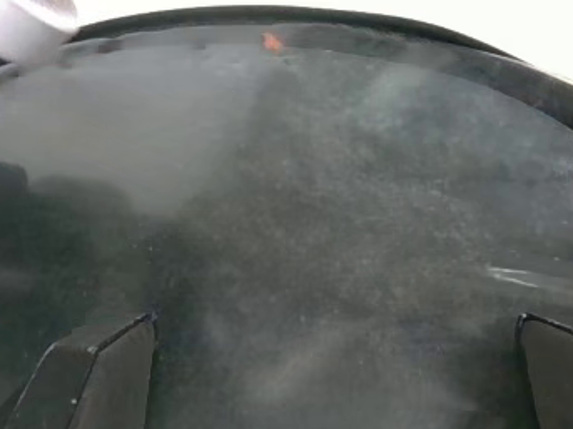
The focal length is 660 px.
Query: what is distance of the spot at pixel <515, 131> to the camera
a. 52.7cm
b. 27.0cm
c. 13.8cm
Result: c
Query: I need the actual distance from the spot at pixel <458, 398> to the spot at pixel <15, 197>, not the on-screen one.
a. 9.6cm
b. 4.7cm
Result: a
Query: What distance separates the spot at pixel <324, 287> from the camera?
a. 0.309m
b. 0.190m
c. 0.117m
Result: c
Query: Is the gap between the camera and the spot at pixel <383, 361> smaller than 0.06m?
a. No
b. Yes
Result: a
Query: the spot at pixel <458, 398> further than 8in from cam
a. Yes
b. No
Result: b
